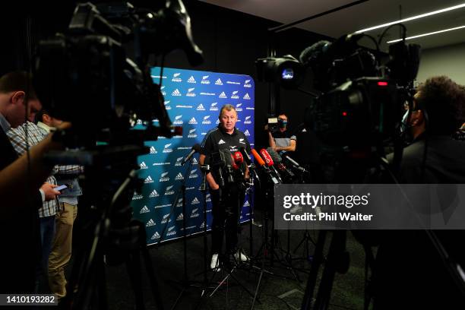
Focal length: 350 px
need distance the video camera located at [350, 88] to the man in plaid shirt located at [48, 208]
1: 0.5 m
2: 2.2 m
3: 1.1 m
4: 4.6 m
2
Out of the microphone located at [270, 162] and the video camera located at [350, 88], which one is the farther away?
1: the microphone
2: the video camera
1
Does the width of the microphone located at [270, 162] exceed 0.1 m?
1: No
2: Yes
1
